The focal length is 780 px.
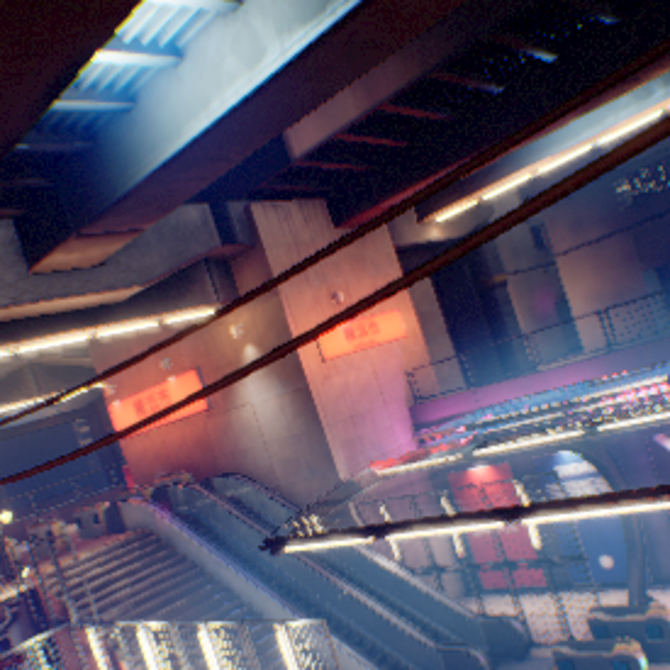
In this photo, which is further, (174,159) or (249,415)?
(249,415)

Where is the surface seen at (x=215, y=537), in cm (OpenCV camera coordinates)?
(-401, 686, 2535)

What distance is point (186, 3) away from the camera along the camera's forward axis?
42.0 feet

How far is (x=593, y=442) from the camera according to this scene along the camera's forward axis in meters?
21.1

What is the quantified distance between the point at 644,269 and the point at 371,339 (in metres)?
21.5

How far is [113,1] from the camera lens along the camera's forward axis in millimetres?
9701

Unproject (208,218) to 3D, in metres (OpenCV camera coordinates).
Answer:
(-3.92, -3.43, 24.49)

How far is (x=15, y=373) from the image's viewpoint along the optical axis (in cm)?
3466

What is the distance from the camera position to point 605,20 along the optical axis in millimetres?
20216

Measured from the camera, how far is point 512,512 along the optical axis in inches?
375

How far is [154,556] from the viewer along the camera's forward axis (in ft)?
76.0

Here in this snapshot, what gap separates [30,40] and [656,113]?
2192 cm

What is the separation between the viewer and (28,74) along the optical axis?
10636 millimetres

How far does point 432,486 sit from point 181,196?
1472cm

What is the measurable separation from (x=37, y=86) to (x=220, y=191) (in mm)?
15290

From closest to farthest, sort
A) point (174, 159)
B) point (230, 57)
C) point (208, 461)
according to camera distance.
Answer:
1. point (230, 57)
2. point (174, 159)
3. point (208, 461)

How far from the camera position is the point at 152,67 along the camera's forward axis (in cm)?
1442

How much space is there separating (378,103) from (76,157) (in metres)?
8.15

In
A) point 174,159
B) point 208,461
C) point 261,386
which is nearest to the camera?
point 174,159

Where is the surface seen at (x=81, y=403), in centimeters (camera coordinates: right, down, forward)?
(-1925, 547, 5857)

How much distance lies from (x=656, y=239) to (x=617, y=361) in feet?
72.4

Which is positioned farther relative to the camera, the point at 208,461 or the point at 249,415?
the point at 208,461
